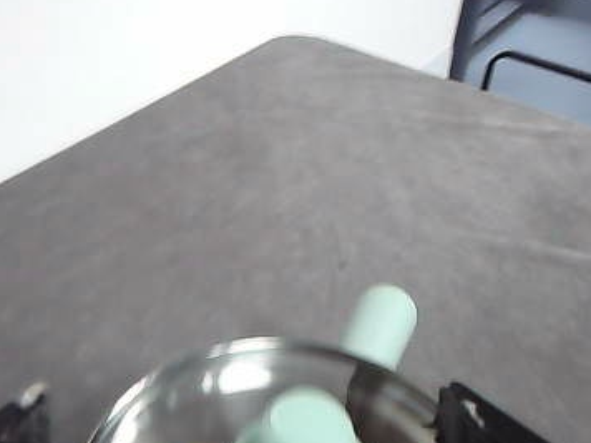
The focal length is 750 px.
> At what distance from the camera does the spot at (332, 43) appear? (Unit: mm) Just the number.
920
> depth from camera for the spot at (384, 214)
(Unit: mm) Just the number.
654
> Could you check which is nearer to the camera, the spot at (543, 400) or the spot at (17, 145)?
spot at (543, 400)
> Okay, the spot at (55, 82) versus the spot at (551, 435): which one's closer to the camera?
spot at (551, 435)
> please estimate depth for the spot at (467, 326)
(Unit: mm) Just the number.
558
